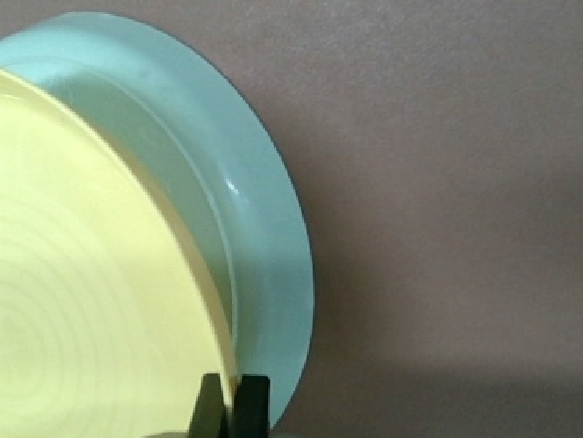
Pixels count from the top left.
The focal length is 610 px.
Point to a green plate. Don't guess: give "skip" if it isn't shown. -> 229,192
